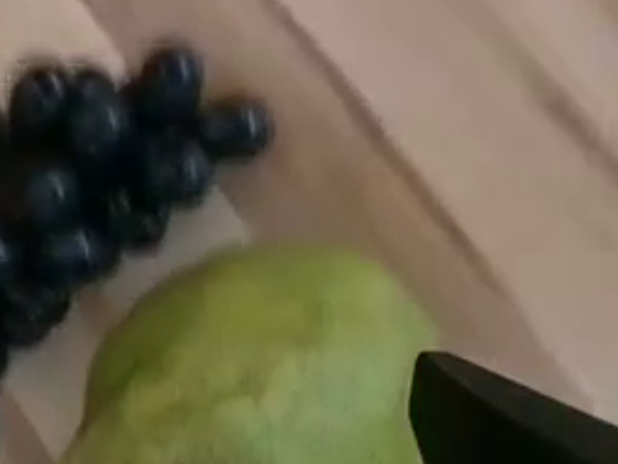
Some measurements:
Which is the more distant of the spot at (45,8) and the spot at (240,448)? spot at (45,8)
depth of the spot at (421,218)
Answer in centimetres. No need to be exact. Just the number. 21
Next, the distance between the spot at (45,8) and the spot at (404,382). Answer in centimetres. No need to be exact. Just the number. 14
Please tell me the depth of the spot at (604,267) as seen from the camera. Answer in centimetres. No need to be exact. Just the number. 21
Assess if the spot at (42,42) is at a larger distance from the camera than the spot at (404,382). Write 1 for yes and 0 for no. 1
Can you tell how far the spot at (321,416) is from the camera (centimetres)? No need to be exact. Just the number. 16
